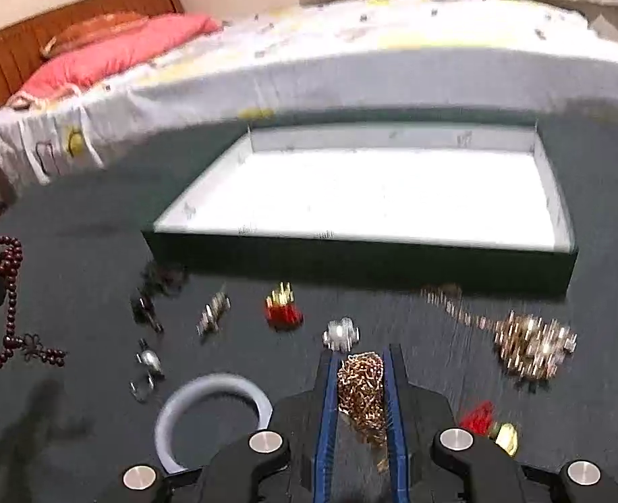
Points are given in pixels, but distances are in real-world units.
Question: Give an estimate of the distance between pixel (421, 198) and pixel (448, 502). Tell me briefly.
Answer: About 31 cm.

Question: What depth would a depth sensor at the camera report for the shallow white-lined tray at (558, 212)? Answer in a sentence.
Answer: The shallow white-lined tray at (558, 212) sits about 26 cm away.

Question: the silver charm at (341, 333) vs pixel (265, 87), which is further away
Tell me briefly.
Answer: Probably pixel (265, 87).

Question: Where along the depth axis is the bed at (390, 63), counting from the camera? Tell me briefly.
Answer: Somewhere near 59 cm.

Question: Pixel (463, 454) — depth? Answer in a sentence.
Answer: That's 7 cm.

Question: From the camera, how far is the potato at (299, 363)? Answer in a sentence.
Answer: I can't spot any potato.

